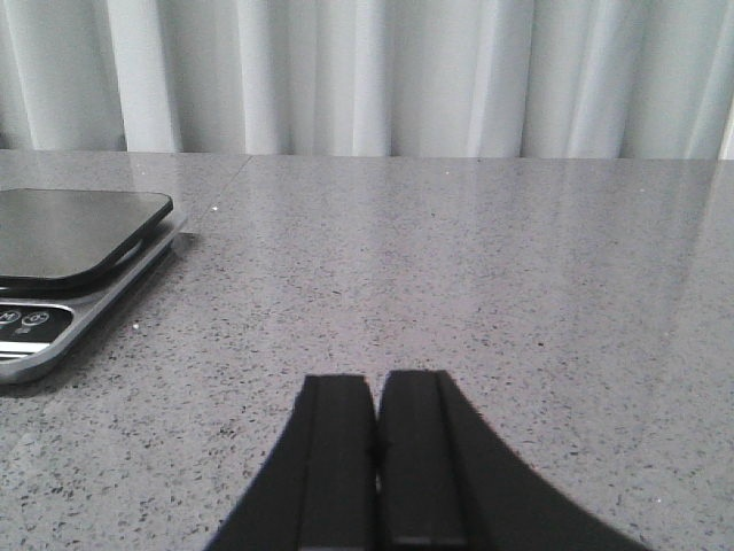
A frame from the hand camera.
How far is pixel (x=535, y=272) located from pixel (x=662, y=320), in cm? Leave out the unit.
8.6
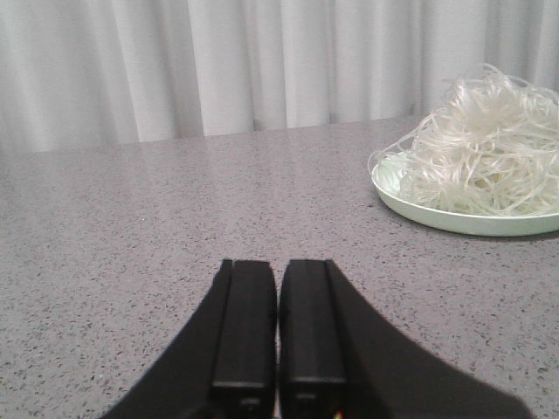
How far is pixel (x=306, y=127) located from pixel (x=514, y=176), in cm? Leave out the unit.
41.0
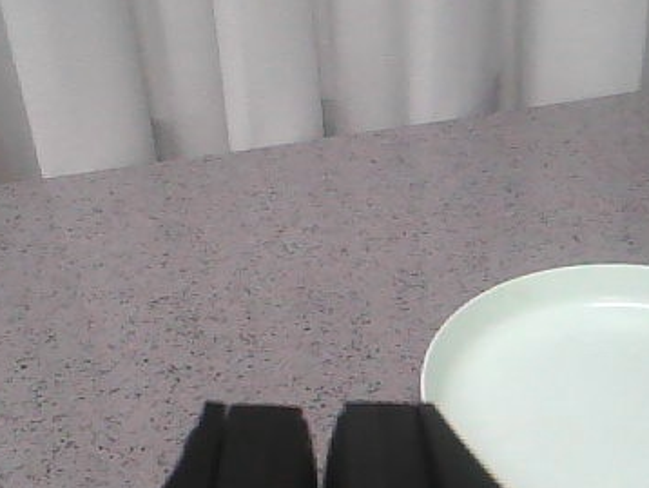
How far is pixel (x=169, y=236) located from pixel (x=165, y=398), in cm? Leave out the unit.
15.6
